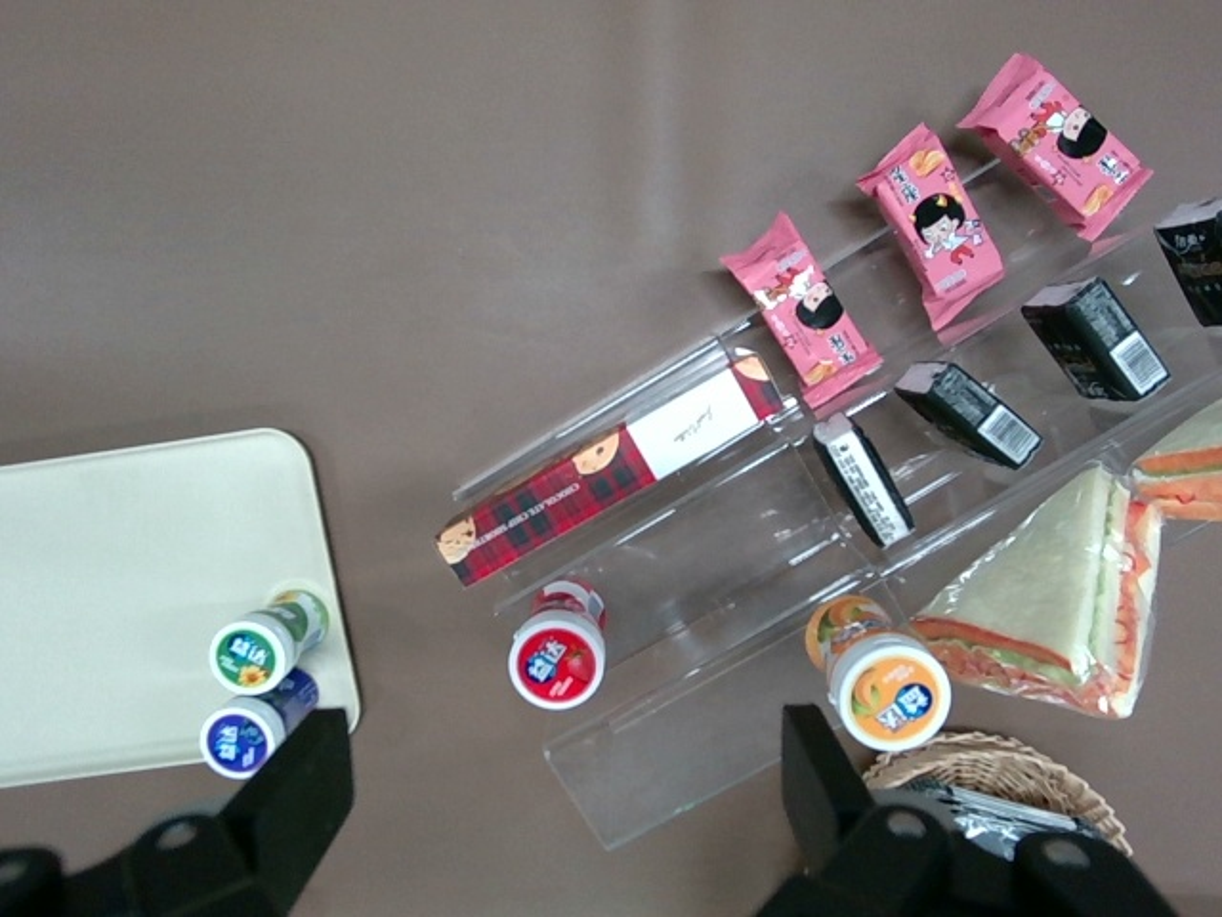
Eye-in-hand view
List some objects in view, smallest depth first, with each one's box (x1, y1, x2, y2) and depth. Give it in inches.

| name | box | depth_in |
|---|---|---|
| wrapped sandwich | [913, 464, 1161, 718] | 13.7 |
| orange labeled bottle | [806, 594, 951, 751] | 13.9 |
| small white bottle | [508, 581, 607, 711] | 16.4 |
| small black box | [1022, 277, 1170, 401] | 16.5 |
| small black box | [895, 363, 1043, 468] | 16.7 |
| small black box | [813, 413, 915, 548] | 16.9 |
| red plaid box | [437, 355, 783, 585] | 18.3 |
| pink snack packet | [959, 53, 1153, 241] | 18.6 |
| pink snack packet | [857, 124, 1004, 331] | 19.0 |
| pink snack packet | [720, 212, 882, 409] | 19.4 |
| small white bottle | [210, 590, 328, 695] | 20.2 |
| small white bottle | [200, 669, 319, 779] | 20.6 |
| wicker basket | [863, 732, 1132, 856] | 22.0 |
| clear plastic shelf | [456, 166, 1222, 848] | 22.8 |
| white plastic tray | [0, 430, 359, 787] | 23.4 |

